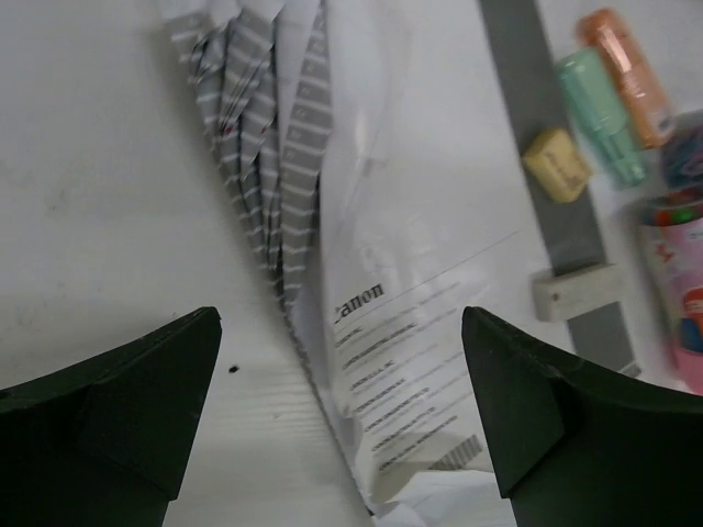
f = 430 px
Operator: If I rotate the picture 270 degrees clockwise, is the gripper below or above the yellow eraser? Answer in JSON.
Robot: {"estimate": "below"}
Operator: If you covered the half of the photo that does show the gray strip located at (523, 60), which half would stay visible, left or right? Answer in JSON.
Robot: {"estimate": "left"}
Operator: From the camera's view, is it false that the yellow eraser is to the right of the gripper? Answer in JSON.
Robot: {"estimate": "no"}
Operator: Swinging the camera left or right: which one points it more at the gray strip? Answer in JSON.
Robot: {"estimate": "right"}
